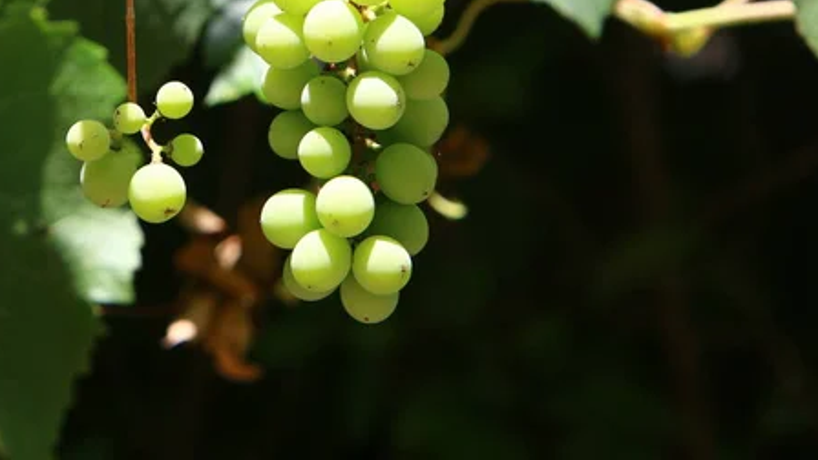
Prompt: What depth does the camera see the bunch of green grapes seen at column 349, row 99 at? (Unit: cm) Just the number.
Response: 48.4

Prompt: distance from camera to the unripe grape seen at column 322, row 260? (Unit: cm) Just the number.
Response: 47.8

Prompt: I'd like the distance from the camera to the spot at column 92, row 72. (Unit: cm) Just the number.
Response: 66.3

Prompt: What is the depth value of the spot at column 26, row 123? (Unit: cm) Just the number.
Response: 68.6

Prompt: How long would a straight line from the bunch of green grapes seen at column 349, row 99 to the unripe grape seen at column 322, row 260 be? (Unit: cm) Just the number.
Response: 4.0

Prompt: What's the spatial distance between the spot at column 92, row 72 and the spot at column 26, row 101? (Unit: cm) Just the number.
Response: 3.5

